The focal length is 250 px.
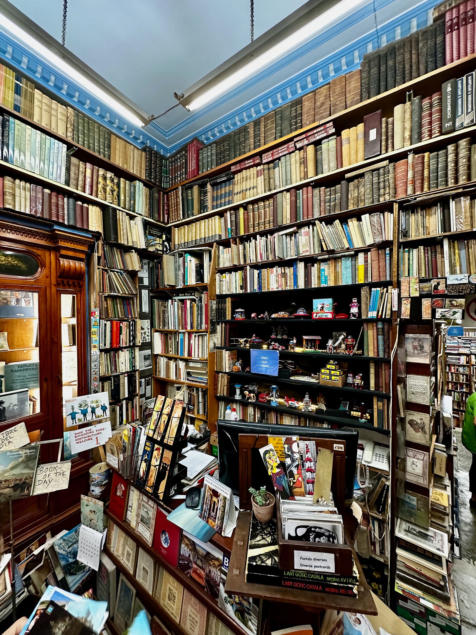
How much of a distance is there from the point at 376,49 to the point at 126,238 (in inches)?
109

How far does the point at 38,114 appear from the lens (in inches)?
83.8

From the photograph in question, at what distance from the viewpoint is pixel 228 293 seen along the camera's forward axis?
2.71 metres

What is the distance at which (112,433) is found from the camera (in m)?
2.24

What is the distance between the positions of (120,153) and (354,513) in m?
3.57

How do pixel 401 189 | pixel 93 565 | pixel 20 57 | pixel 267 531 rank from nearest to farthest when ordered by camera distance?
1. pixel 267 531
2. pixel 93 565
3. pixel 401 189
4. pixel 20 57

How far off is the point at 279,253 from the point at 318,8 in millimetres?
1445

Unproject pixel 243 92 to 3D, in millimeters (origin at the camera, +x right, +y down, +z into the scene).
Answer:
(55, -2301, 2602)

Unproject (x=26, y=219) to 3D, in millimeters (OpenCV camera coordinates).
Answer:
(-1768, -821, 2127)

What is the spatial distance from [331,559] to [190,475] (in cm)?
85

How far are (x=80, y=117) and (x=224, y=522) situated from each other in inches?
134

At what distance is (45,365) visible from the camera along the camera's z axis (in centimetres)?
219

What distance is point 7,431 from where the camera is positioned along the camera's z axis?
1.43 m

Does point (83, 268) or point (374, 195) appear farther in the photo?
point (83, 268)

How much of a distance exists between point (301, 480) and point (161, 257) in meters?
2.92

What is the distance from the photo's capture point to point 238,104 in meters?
2.76

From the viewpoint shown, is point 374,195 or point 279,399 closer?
point 374,195

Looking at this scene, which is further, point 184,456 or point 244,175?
point 244,175

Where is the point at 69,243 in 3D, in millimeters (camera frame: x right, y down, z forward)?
(-1543, -679, 2324)

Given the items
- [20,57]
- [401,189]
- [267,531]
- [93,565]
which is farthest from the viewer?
[20,57]

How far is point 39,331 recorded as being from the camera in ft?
7.13

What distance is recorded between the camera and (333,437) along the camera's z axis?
1.05 metres

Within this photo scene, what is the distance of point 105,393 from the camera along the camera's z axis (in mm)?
2004
